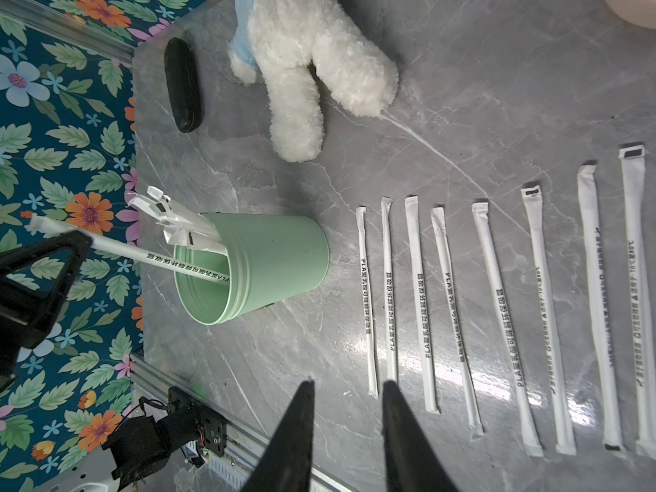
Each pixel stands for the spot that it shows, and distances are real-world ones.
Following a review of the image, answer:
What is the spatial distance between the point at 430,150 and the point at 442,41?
10.5cm

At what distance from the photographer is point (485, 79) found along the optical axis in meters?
0.264

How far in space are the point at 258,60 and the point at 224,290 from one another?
0.258m

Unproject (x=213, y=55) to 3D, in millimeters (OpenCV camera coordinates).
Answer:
(-205, -321, 499)

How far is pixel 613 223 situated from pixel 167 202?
0.365 meters

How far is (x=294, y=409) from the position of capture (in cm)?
9.1

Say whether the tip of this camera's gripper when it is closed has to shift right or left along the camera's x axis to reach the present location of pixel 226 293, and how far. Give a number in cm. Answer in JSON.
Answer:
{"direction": "left", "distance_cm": 12.9}

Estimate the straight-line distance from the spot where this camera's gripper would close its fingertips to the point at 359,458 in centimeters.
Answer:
36.2

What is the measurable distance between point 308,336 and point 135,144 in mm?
627

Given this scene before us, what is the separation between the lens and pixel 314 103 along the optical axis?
337mm

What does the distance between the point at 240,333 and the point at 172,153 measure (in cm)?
38.8

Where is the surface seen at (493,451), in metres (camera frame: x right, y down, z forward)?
(0.172, 0.200, 0.285)

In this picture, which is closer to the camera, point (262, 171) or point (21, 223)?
point (262, 171)

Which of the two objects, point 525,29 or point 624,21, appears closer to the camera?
point 624,21

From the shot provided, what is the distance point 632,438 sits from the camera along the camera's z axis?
0.223 m

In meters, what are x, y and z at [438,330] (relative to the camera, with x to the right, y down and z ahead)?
(0.125, 0.088, 0.308)

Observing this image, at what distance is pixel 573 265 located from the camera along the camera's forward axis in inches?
9.31

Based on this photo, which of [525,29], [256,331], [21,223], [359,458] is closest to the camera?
[525,29]

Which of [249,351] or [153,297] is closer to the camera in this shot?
[249,351]

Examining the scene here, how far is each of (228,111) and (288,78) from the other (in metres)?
0.211

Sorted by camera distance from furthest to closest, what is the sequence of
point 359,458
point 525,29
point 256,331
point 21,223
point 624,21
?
point 21,223
point 256,331
point 359,458
point 525,29
point 624,21

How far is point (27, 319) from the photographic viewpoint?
0.739 feet

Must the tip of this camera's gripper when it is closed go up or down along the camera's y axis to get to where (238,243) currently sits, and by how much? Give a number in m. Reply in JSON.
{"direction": "up", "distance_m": 0.051}

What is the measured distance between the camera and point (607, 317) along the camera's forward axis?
226 millimetres

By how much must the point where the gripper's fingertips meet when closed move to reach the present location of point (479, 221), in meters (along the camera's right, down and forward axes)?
(0.150, -0.072, 0.179)

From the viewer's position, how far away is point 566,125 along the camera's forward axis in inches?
9.16

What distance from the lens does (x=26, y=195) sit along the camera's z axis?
60.5 cm
